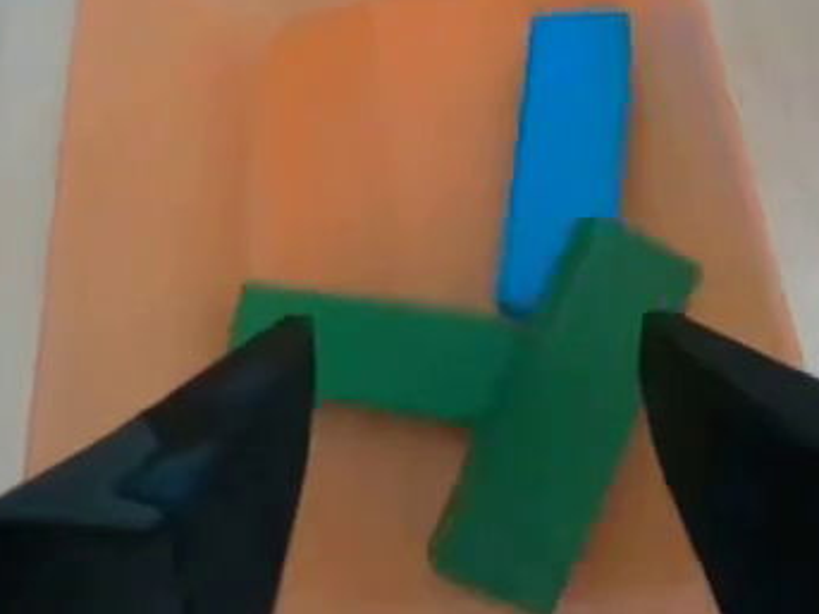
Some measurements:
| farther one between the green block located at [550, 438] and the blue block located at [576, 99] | the blue block |
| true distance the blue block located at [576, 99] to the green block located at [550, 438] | 3.1 inches |
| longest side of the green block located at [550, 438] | 3.1 inches |
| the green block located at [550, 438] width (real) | 1.0 inches |
